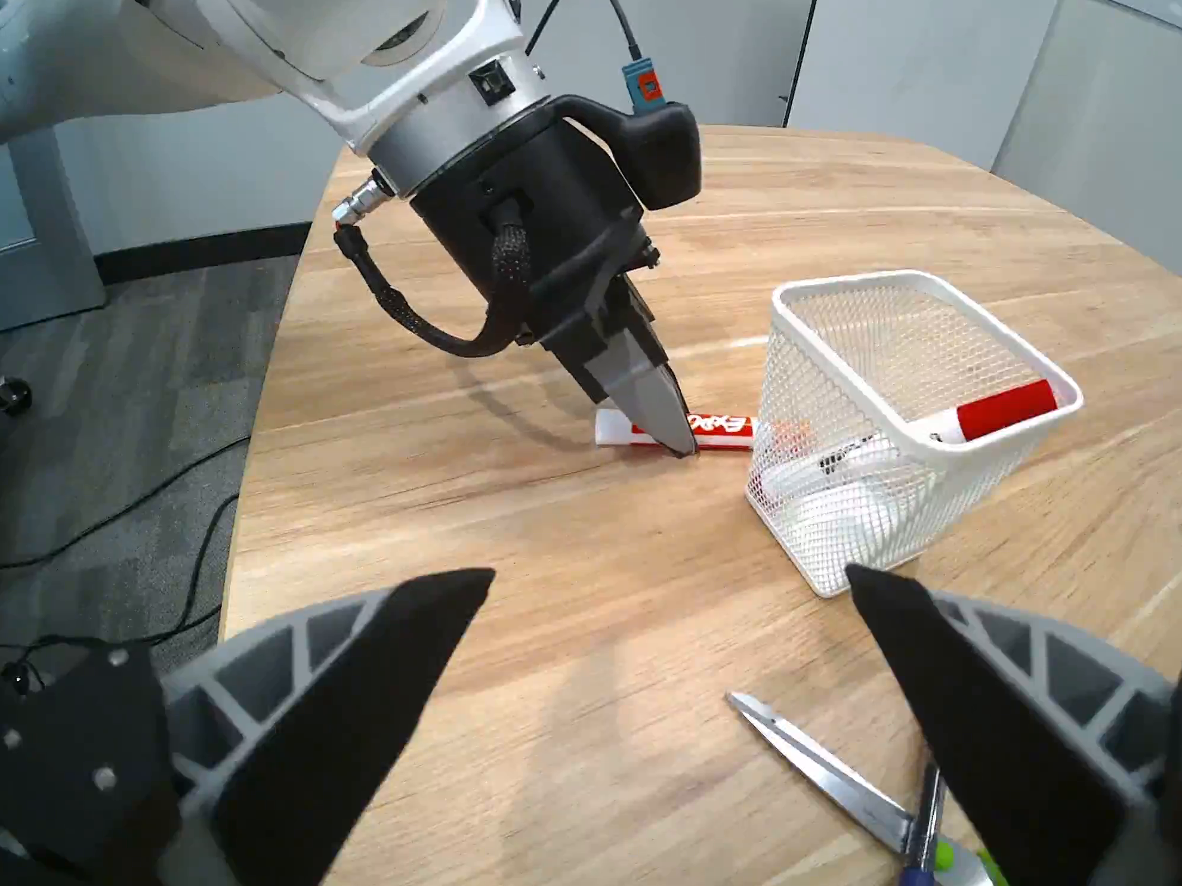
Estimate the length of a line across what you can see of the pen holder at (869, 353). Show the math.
Physical span ~ 13.3 cm
Opposite edges: (754, 508), (976, 304)
Apparent span = sqrt((976 - 754)**2 + (508 - 304)**2) = 301 px
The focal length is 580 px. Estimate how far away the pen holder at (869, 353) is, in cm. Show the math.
Distance = focal length * physical span / apparent span = 580 * 13.3 / 301 = 25.6 cm
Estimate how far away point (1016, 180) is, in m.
2.54
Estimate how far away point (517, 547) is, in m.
0.25
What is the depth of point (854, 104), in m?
2.07
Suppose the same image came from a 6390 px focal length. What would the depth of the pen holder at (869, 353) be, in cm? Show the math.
Distance = focal length * physical span / apparent span = 6390 * 13.3 / 301 = 282.3 cm
